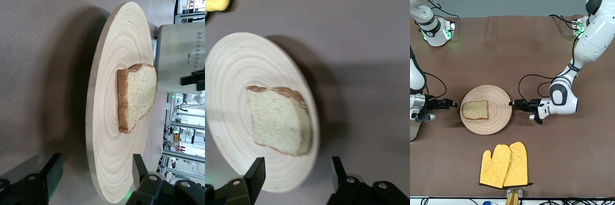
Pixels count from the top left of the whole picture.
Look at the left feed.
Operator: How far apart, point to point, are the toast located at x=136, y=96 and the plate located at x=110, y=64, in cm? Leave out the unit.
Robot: 9
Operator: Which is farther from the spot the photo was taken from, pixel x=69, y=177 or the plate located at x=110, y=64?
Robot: plate located at x=110, y=64
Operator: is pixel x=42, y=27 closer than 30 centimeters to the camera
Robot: yes
